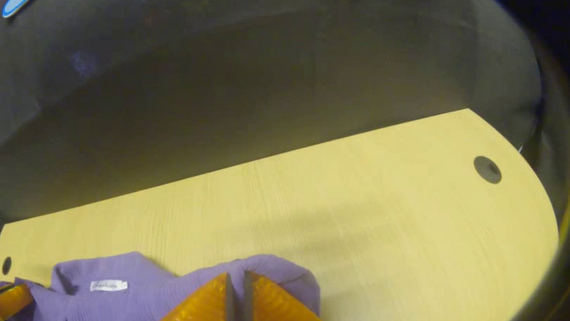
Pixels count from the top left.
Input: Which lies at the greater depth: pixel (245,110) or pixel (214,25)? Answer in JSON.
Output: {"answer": "pixel (245,110)"}
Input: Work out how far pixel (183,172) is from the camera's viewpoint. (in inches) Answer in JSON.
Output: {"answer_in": 11.6}
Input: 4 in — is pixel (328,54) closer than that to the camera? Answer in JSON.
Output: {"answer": false}
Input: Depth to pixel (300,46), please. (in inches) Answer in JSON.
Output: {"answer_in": 8.6}
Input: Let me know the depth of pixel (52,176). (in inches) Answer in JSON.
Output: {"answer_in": 8.4}
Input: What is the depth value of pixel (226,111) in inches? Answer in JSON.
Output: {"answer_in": 9.9}
